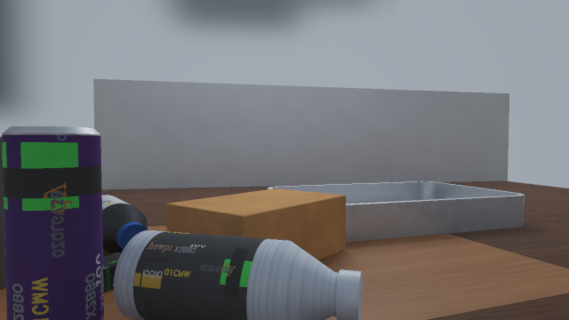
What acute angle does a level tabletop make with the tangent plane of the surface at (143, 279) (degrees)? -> 76 deg.
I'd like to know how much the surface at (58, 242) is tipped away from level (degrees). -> 90 deg.
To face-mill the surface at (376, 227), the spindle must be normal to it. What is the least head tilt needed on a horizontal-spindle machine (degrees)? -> 0 deg.
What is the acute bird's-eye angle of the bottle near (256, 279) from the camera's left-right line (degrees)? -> 16 deg.
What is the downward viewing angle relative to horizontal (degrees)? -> 2 deg.
